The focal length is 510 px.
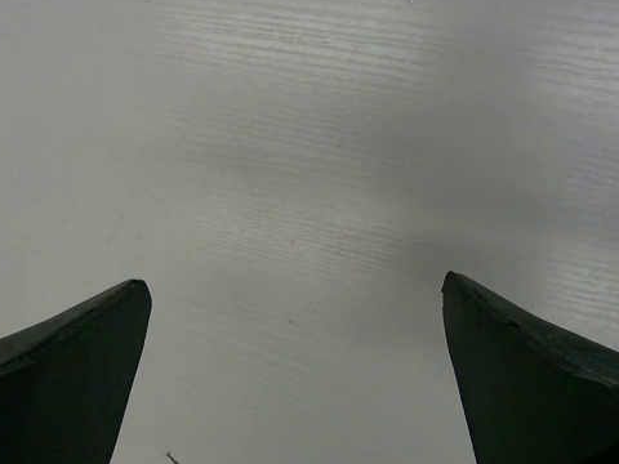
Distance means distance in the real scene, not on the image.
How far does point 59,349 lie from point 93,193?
20.8 cm

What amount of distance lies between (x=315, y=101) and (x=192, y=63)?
6.5 cm

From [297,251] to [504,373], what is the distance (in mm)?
156

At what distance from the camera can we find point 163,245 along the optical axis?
27.9cm

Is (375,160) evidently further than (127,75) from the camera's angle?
No

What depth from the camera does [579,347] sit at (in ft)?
0.298

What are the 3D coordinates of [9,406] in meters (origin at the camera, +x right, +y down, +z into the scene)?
(-0.048, 0.028, 0.082)

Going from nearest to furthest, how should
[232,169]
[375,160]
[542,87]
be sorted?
[542,87], [375,160], [232,169]

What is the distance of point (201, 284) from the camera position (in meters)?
0.276

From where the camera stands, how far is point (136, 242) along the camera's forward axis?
0.285 meters

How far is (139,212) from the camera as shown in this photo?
10.96 inches

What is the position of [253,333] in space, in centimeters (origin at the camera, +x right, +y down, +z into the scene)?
(-3.0, 5.4, 27.3)

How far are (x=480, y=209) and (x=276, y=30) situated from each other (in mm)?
118

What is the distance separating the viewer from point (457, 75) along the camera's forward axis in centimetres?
20.3

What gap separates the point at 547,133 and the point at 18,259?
0.310 m

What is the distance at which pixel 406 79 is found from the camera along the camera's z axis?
0.211m

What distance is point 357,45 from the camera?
21.4 cm

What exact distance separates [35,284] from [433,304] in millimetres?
248

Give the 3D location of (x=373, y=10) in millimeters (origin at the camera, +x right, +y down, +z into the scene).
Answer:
(26, -91, 208)

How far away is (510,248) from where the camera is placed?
0.214 meters

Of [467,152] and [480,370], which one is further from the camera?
[467,152]

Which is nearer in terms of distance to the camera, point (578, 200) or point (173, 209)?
point (578, 200)

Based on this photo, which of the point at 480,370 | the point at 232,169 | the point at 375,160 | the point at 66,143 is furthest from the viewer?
the point at 66,143
